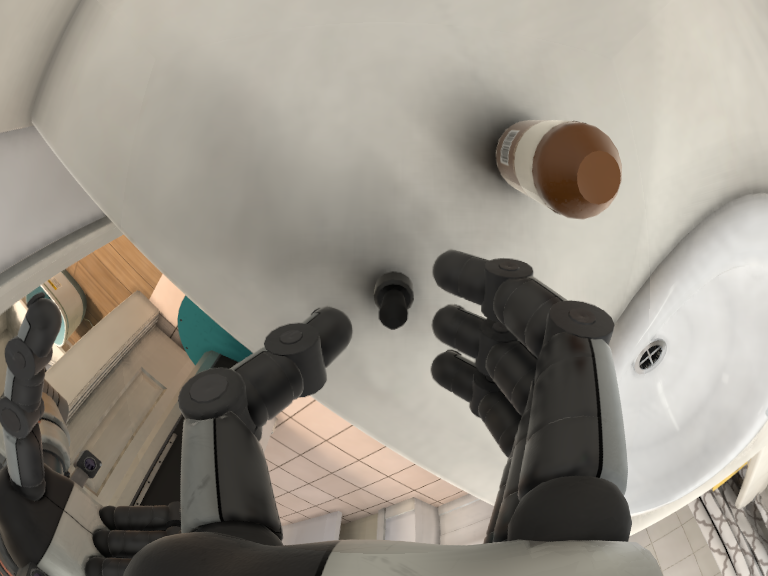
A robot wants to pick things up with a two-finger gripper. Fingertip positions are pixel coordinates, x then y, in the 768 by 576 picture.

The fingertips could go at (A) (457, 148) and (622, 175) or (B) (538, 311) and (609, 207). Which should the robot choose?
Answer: A

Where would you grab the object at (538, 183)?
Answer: [[519, 255], [573, 67]]

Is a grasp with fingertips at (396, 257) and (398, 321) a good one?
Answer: Yes

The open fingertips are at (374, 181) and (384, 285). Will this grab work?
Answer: No

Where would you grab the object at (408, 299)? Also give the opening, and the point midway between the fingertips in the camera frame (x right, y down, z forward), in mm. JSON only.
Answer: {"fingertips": [[387, 242], [400, 333]], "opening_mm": 49, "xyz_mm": [5, 2, 160]}

